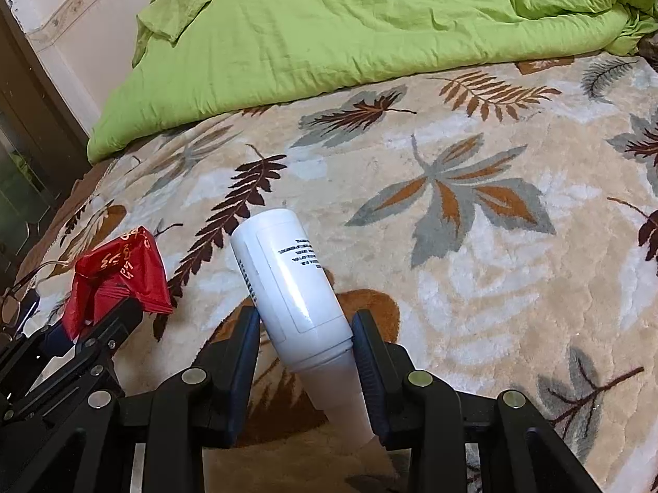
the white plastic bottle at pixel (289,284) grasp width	28 mm
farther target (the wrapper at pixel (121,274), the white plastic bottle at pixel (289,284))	The wrapper
